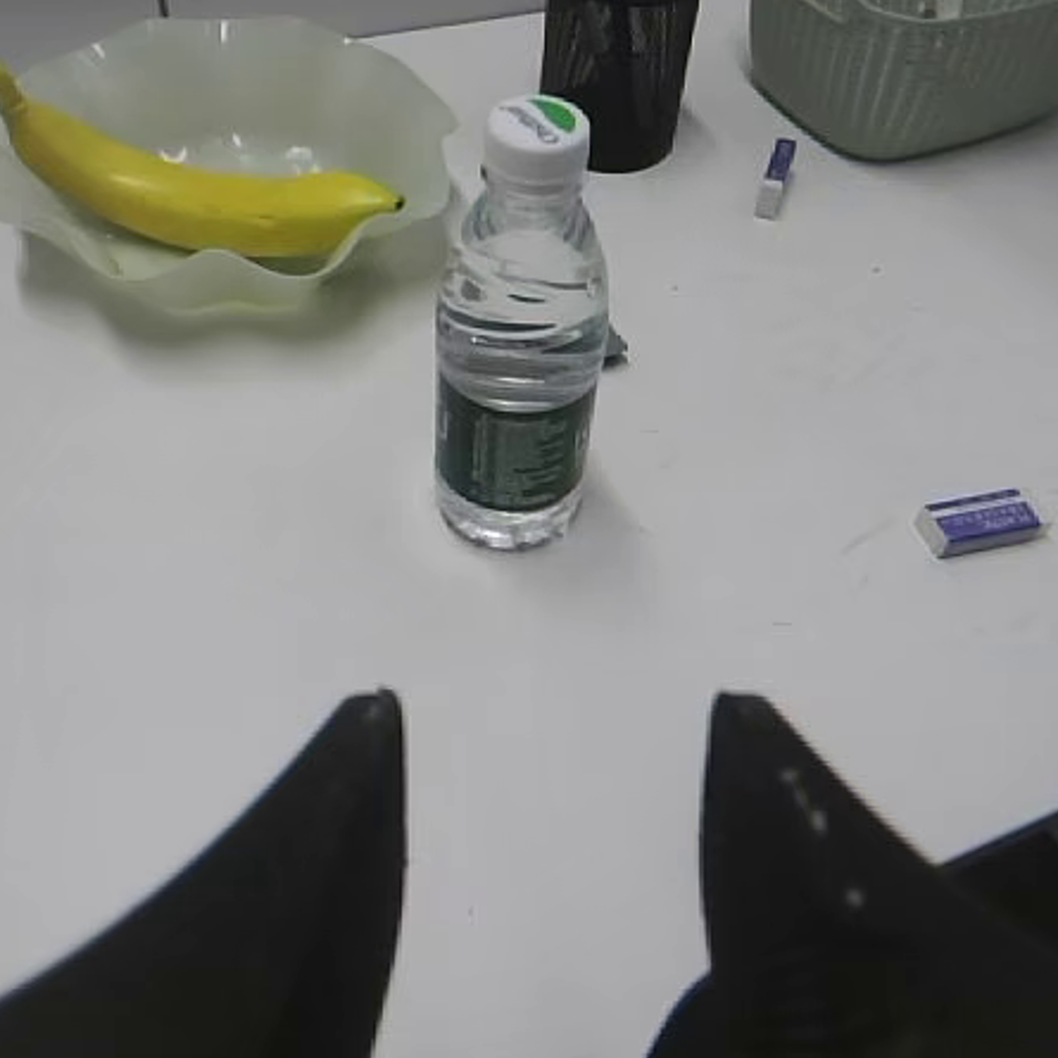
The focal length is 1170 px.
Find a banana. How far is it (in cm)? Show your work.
Pixel: (189, 208)
Edge pixels: (8, 129), (346, 235)
Size in pixels = sqrt((346 - 8)**2 + (235 - 129)**2) = 354 px
Physical size ~ 15.8 cm
Depth = focal length * physical size / size in pixels = 1170 * 15.8 / 354 = 52.2 cm
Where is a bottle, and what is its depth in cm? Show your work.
Pixel: (521, 310)
Edge pixels: (436, 322), (607, 322)
Size in pixels = 607 - 436 = 171 px
Physical size ~ 5.7 cm
Depth = focal length * physical size / size in pixels = 1170 * 5.7 / 171 = 39.0 cm
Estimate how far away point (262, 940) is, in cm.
7.5
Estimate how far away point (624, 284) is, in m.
0.571
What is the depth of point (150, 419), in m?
0.488
